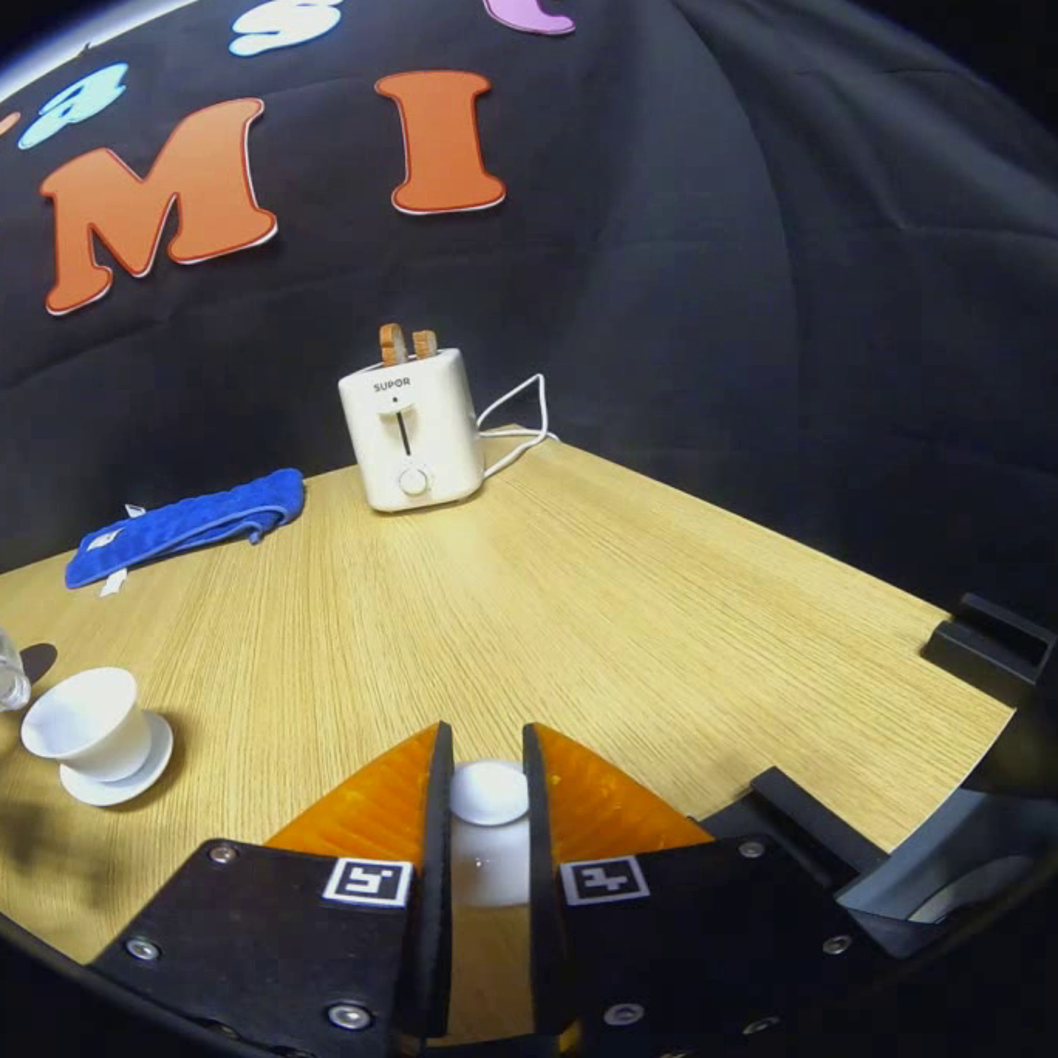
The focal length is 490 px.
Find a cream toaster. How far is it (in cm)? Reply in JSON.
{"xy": [412, 427], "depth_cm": 52.2}
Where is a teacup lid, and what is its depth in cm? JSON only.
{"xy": [488, 797], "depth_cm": 10.7}
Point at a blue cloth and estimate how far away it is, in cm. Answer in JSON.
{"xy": [184, 522], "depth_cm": 58.4}
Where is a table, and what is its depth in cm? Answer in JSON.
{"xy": [569, 594], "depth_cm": 31.9}
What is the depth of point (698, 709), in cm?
19.2
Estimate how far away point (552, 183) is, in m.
0.671
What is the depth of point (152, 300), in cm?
56.3
